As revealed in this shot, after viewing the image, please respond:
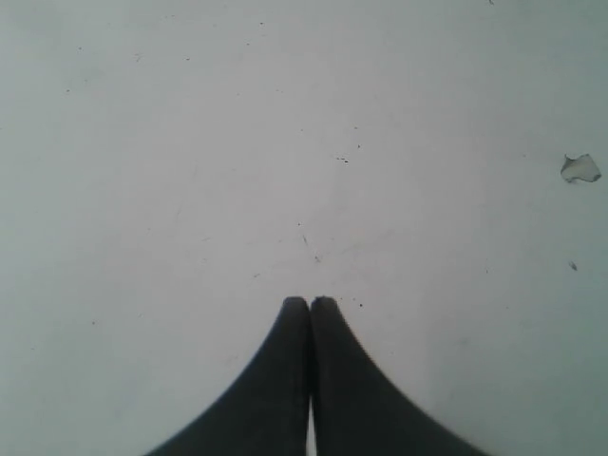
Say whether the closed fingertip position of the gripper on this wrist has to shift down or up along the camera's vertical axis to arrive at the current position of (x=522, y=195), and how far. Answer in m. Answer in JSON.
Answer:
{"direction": "up", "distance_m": 0.038}

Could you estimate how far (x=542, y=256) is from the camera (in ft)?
0.757

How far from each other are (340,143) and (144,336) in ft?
0.546

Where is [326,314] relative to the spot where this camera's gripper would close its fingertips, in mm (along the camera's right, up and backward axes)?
(4, 8, 16)

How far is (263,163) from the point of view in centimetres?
31.1

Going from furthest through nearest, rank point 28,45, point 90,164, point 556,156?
1. point 28,45
2. point 90,164
3. point 556,156

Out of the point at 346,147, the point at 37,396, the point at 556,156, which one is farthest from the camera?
the point at 346,147

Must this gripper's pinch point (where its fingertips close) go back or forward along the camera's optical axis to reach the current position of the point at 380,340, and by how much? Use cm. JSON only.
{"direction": "forward", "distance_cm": 9.9}

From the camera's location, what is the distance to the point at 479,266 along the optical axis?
0.234 metres

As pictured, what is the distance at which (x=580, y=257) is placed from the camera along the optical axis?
8.93 inches

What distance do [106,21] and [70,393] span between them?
0.394 meters

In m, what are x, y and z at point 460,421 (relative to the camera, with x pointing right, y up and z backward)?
(0.064, -0.086, -0.190)

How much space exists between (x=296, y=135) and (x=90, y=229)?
14.8 cm

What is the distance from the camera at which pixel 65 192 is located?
331 millimetres

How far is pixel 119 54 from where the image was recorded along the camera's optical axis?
0.441 meters

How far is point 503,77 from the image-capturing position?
0.320m

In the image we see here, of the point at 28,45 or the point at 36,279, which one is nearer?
the point at 36,279

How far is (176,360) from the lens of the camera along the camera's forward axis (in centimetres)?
23.0

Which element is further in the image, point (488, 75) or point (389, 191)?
point (488, 75)

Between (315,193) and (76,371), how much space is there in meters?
0.159

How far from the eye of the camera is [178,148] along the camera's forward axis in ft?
1.107

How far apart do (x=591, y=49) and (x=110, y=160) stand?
0.346 m

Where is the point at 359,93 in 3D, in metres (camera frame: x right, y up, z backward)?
(0.041, 0.082, -0.339)

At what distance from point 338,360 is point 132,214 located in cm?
24.8

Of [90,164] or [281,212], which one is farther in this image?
[90,164]

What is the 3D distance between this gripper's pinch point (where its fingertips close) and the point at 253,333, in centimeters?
11.8

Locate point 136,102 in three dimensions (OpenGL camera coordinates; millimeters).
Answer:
(-137, 86, -387)
